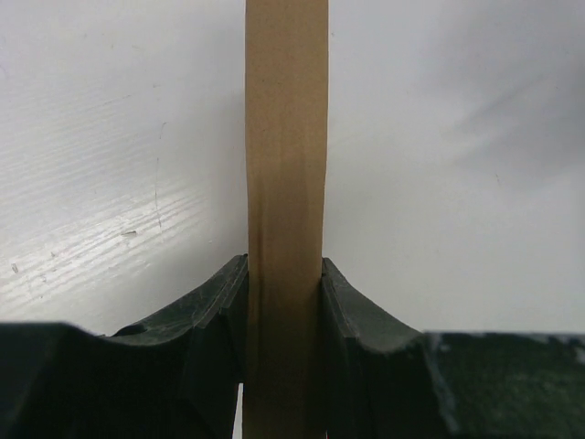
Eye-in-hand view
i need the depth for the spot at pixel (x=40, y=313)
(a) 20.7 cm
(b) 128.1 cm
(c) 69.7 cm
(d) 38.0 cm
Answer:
a
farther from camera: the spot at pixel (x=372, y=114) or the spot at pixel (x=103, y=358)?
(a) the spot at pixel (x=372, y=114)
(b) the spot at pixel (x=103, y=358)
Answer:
a
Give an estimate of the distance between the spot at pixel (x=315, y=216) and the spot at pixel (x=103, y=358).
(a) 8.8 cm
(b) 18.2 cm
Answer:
a
